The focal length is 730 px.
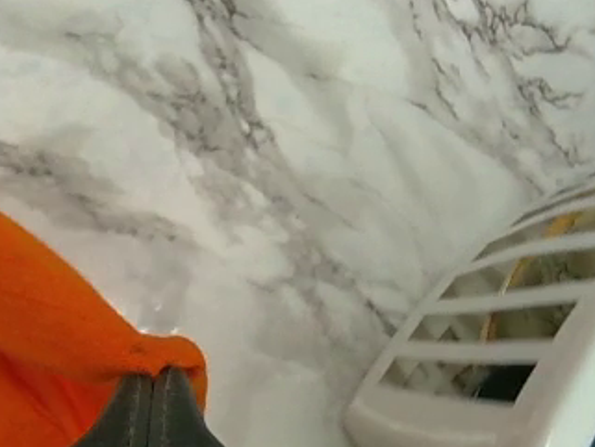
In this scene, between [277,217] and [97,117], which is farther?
[277,217]

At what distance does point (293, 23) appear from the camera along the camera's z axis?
330mm

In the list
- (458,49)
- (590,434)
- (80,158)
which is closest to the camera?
(590,434)

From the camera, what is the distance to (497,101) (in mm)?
364

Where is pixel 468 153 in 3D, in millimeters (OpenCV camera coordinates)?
(77, -32, 356)

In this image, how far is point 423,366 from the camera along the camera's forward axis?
0.897ft

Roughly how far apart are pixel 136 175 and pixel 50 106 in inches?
1.73

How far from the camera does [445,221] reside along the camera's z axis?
1.143ft

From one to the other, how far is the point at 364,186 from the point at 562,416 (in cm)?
17.7

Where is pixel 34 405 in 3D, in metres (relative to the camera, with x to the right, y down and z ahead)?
(-0.103, 0.071, 0.271)

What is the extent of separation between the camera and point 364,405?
29.4 cm

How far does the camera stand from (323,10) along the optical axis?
336 millimetres

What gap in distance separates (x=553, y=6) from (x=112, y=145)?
8.89 inches

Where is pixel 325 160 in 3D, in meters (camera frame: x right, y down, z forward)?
(0.011, -0.027, 0.329)

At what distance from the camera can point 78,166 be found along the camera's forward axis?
29.0 cm

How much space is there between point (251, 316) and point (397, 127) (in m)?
0.11

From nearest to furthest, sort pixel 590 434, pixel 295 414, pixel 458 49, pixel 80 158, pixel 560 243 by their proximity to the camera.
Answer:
1. pixel 590 434
2. pixel 560 243
3. pixel 80 158
4. pixel 295 414
5. pixel 458 49

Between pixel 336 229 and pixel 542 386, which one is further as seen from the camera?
pixel 336 229

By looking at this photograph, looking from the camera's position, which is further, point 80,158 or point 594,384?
point 80,158

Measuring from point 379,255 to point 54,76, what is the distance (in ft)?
0.52

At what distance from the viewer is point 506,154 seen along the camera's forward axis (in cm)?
36.3

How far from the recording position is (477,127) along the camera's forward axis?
0.36m
